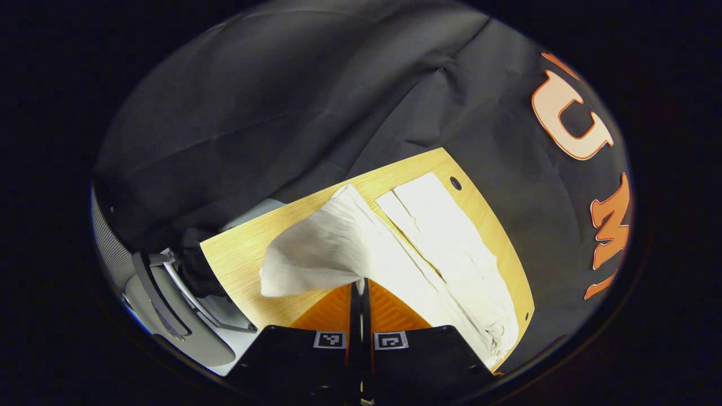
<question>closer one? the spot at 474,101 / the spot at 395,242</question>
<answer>spot at 395,242</answer>
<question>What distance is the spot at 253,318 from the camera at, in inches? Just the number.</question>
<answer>6</answer>
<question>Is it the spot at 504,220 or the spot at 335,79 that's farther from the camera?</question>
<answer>spot at 504,220</answer>
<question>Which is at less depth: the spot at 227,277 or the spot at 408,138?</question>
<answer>spot at 227,277</answer>
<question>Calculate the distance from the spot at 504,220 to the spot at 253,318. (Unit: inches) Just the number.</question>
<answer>31</answer>
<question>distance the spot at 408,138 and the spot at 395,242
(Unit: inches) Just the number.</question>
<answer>16</answer>
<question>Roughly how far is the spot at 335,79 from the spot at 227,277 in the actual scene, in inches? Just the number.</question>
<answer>20</answer>
